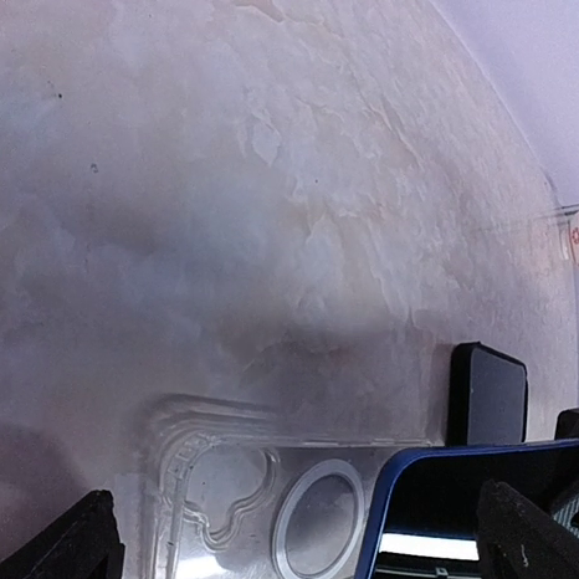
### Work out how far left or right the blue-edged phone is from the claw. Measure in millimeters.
right 38

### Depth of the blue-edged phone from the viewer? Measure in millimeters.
119

